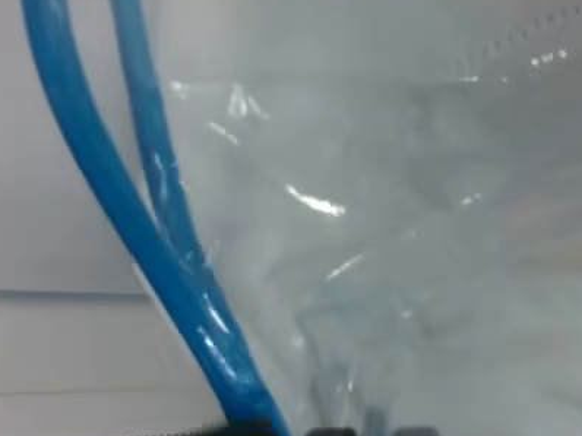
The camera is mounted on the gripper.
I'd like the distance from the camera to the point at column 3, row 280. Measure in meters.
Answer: About 1.05 m
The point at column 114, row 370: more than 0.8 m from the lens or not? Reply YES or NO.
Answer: YES
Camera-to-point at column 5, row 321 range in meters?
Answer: About 1.41 m
